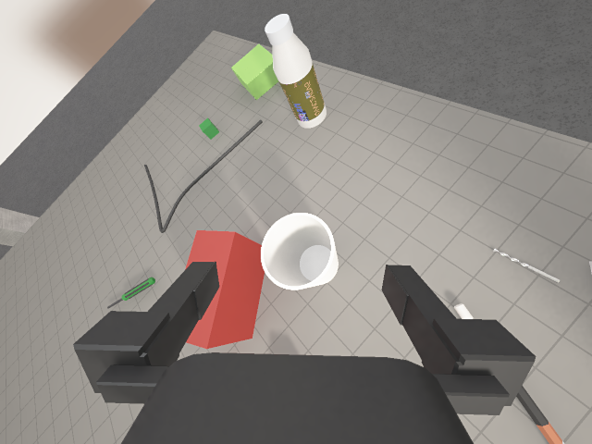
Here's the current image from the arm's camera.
The estimated depth of the bottle near (295, 72) from the camera is 27.1 cm.
Looking through the camera, the screwdriver near (135, 290) is about 35.2 cm away.
From the screwdriver near (135, 290) to the bottle near (295, 72) it is 40.1 cm.
The depth of the pencil near (524, 398) is 16.9 cm.
The camera's distance to the cup near (299, 252) comes out to 27.2 cm.
Of the spot at (354, 25) and the block near (234, 289), the one farther from the camera is the spot at (354, 25).
